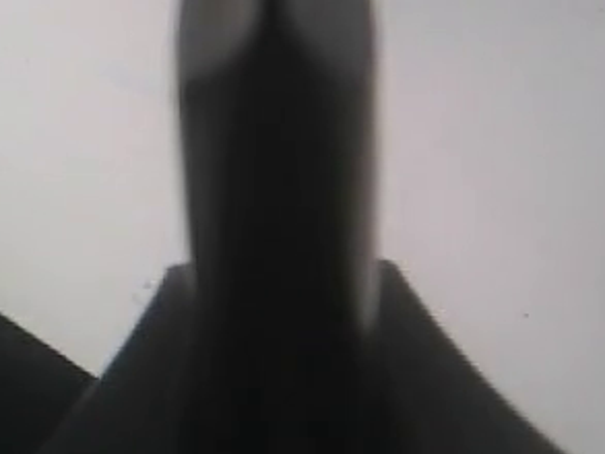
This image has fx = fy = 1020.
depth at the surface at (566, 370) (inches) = 10
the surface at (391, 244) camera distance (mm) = 246
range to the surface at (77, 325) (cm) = 28
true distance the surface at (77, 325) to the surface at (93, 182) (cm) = 5
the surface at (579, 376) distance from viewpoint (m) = 0.25
